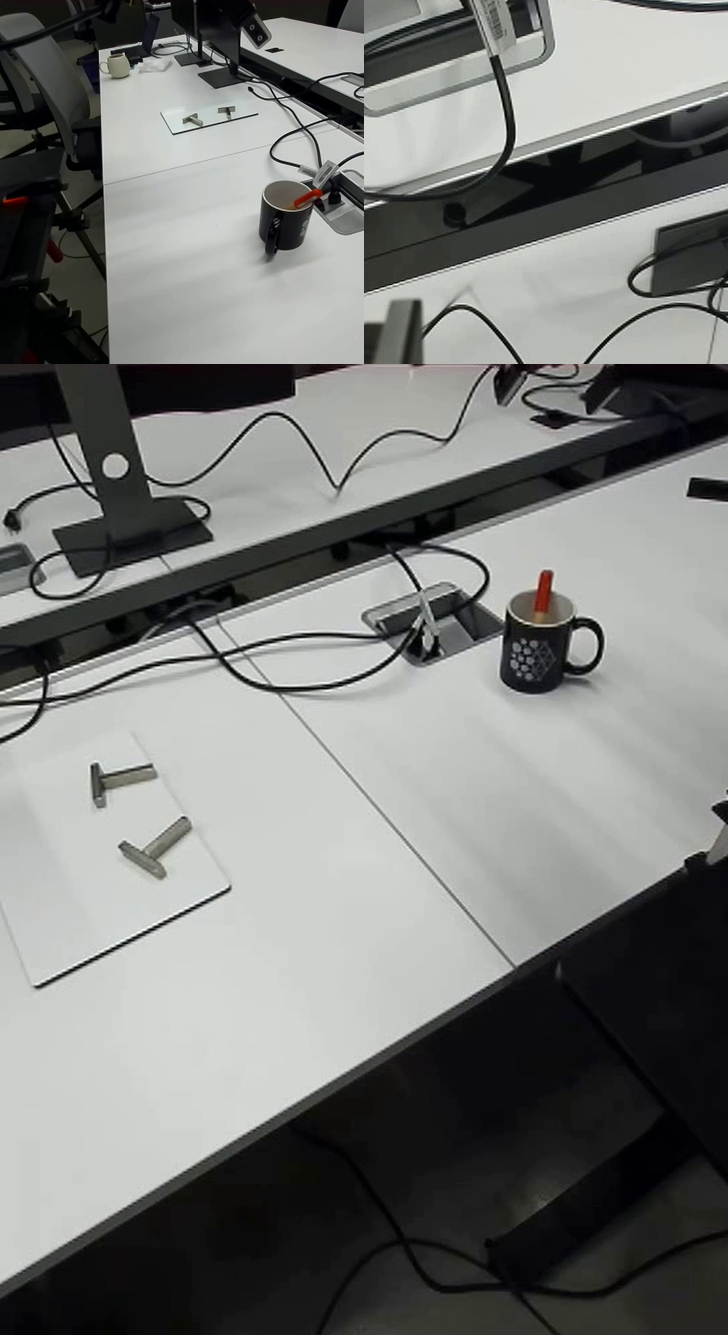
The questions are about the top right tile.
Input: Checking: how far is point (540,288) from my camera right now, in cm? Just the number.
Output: 91.8
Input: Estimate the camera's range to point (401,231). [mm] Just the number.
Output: 776
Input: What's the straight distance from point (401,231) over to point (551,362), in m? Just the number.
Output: 0.464
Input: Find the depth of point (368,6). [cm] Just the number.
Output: 51.1
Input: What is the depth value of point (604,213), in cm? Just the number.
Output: 81.9
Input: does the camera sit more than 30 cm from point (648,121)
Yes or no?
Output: yes
